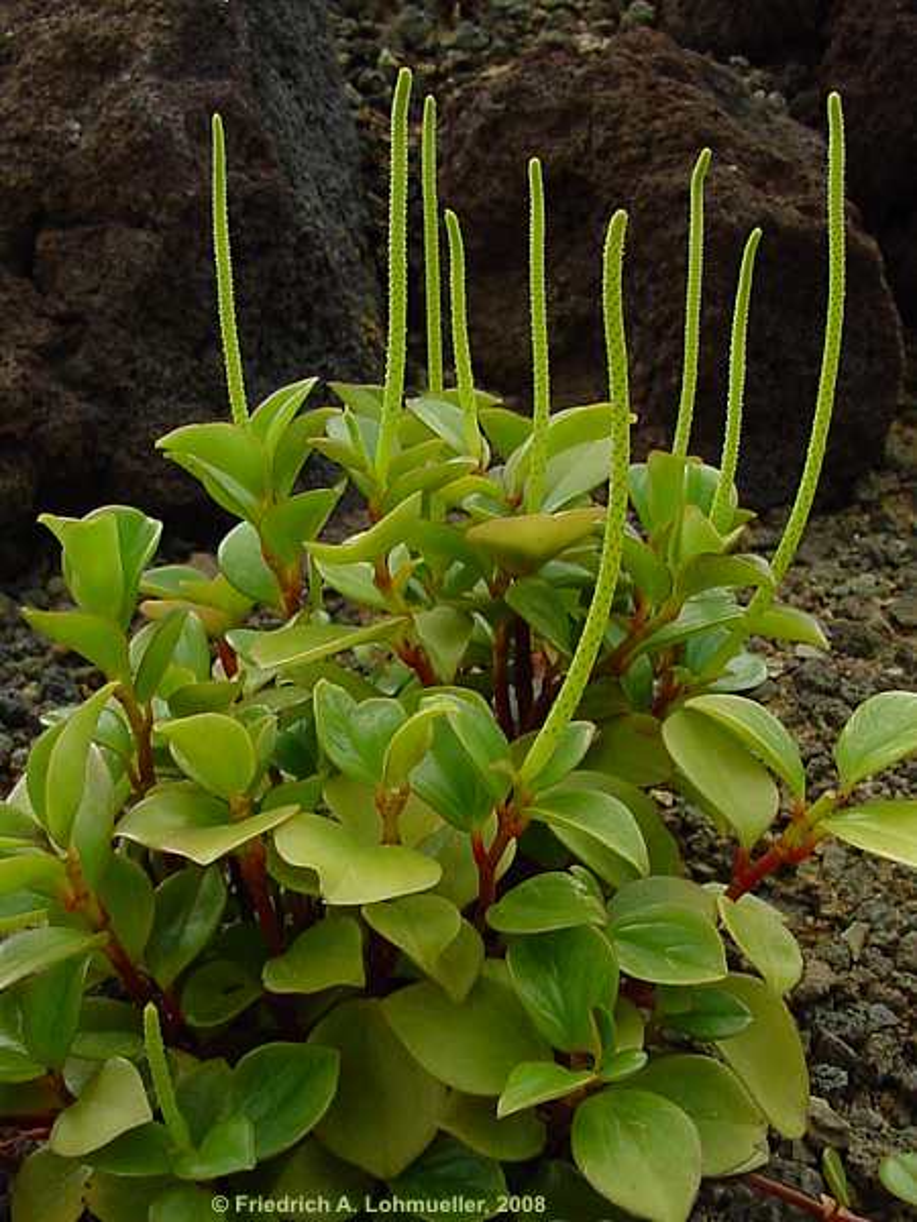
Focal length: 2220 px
(1) Am I right that the dark volcanic rock at (646, 174) is wider than 3 in?
Solution: Yes
(2) Planning a pinch grasp on the reddish plant stem at (801, 1200): how wide is it? Answer in inches.
Solution: 0.2 in
(3) Can u tell how long the slender flower spike at (614, 514) is
Answer in inches.
Solution: 5.1 in
(4) Please report the distance between the lens and the slender flower spike at (614, 514). Answer in inches.
Solution: 19.5 in
